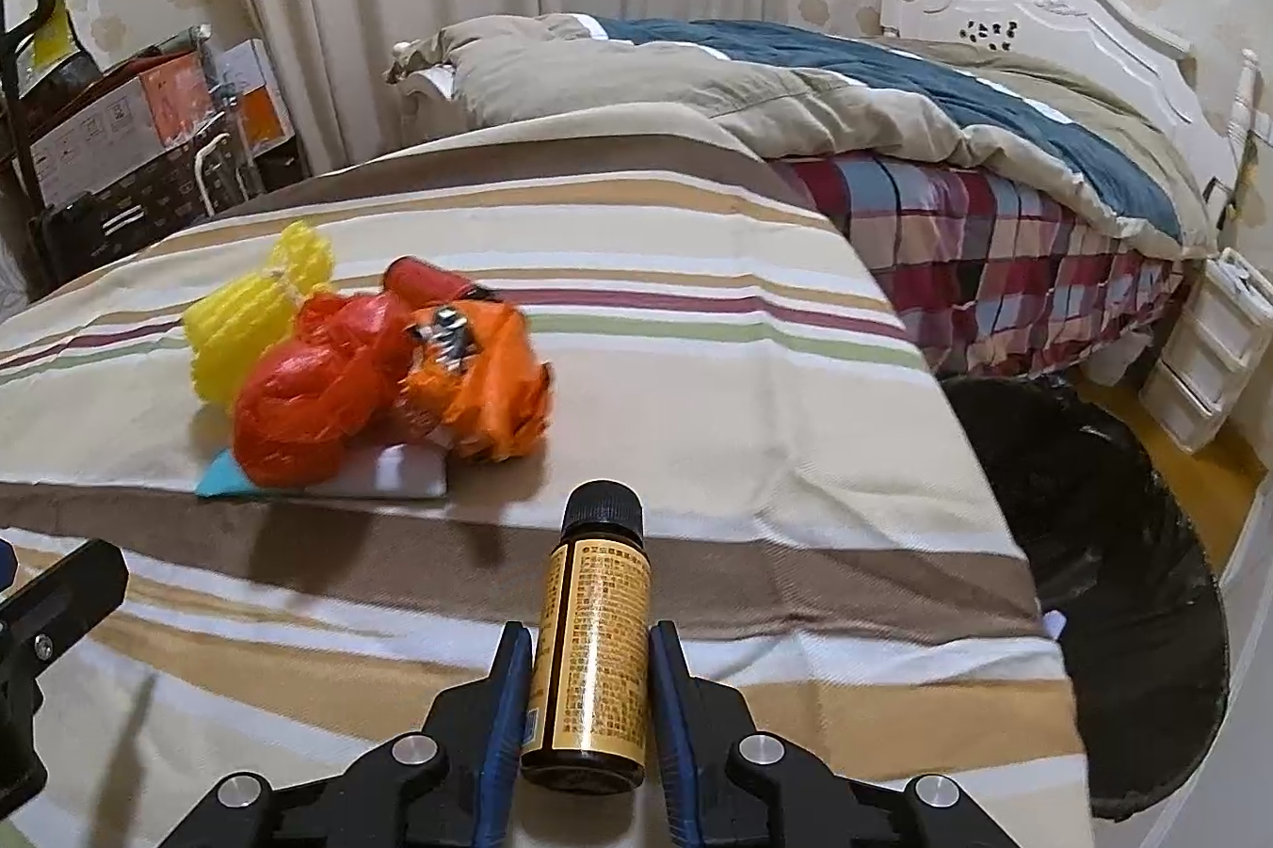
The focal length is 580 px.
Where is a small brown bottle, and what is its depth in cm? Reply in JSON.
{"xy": [594, 632], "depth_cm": 10.9}
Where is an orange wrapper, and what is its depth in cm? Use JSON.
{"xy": [487, 388], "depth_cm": 14.2}
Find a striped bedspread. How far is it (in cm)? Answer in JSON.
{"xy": [732, 380], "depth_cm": 18.8}
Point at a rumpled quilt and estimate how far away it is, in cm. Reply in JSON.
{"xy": [826, 97], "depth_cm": 37.8}
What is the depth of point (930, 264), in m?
0.508
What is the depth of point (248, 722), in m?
0.119
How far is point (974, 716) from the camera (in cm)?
10.9
